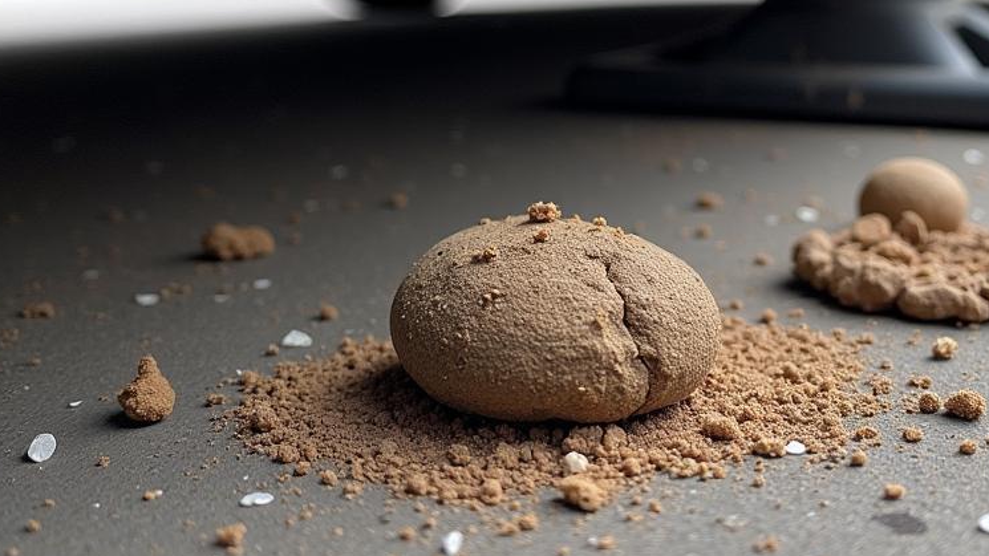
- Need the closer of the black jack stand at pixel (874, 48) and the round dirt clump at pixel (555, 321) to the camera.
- Looking at the black jack stand at pixel (874, 48) and the round dirt clump at pixel (555, 321), the camera sits closer to the round dirt clump.
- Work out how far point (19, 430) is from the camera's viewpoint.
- The camera is separated from point (19, 430) by 46.3 centimeters.
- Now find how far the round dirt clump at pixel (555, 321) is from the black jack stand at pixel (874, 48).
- Going straight from the black jack stand at pixel (874, 48) to the round dirt clump at pixel (555, 321) covers 47.1 centimeters.
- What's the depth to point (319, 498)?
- From the lens, point (319, 498) is about 42.5 centimeters away.
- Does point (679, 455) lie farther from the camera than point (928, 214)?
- No.
